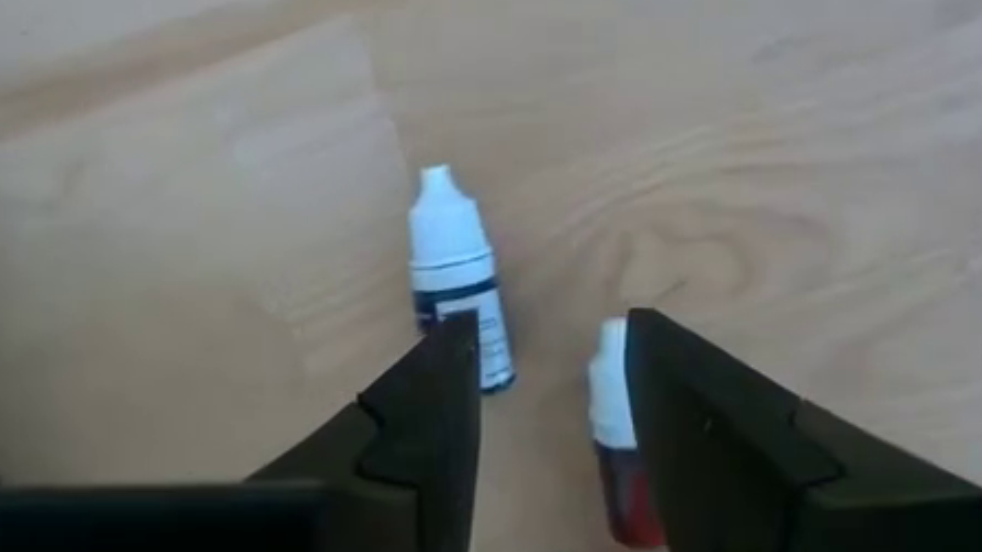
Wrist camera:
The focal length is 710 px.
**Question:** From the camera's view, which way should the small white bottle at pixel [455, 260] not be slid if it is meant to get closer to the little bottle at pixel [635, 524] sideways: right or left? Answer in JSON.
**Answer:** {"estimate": "left"}

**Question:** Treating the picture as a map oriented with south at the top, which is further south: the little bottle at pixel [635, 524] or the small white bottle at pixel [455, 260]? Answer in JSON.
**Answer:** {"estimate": "the small white bottle"}

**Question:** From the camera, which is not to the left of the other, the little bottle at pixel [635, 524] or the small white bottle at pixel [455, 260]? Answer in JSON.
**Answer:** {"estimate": "the little bottle"}

